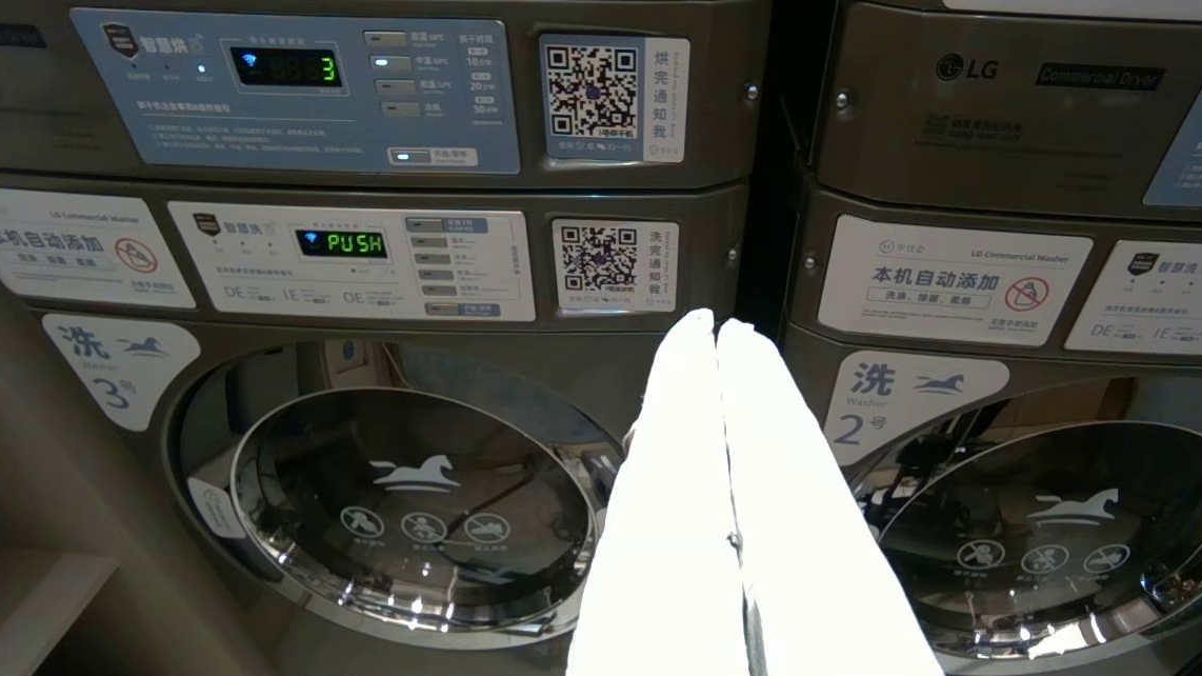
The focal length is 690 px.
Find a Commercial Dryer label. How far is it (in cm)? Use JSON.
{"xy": [934, 282], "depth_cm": 56.0}
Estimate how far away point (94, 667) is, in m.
1.156
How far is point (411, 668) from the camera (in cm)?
103.1
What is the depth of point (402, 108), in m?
0.480
